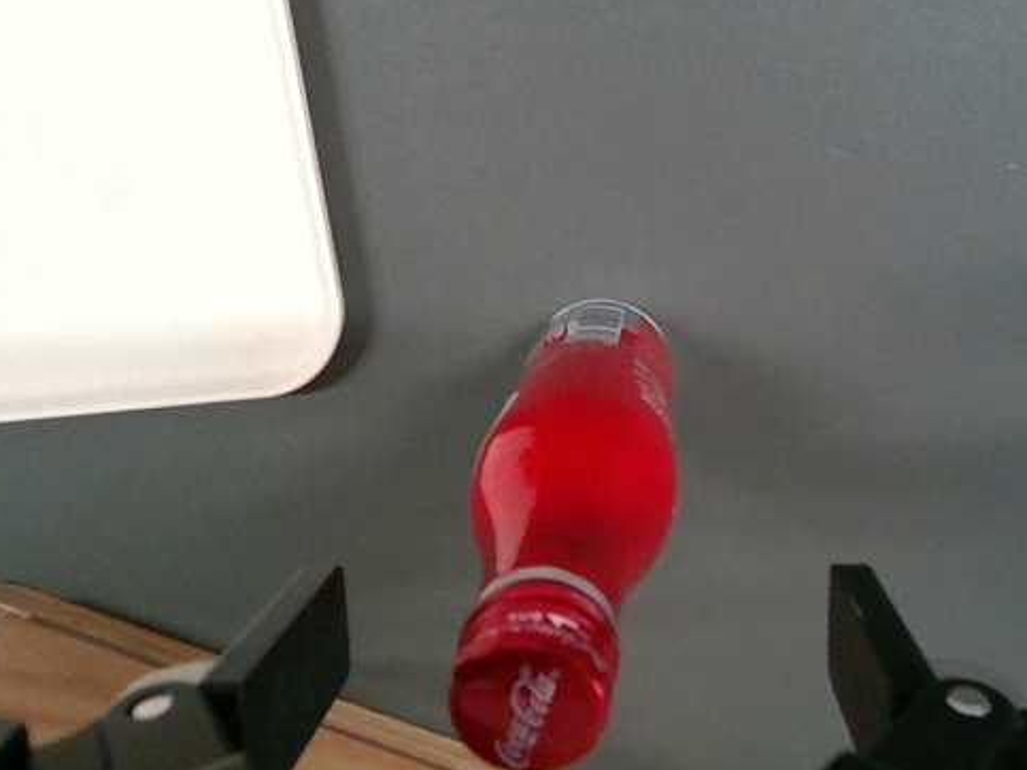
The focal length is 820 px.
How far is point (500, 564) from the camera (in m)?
0.162
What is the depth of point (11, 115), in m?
0.293
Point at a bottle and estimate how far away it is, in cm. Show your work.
Position in the image: (575, 469)
Endpoints: (474, 526), (660, 546)
Size in pixels = √((660 - 474)² + (546 - 526)²) = 187 px
True size ≈ 4.2 cm
Distance = focal length × true size / size in pixels = 820 × 4.2 / 187 = 18.4 cm
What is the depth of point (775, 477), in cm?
32.2
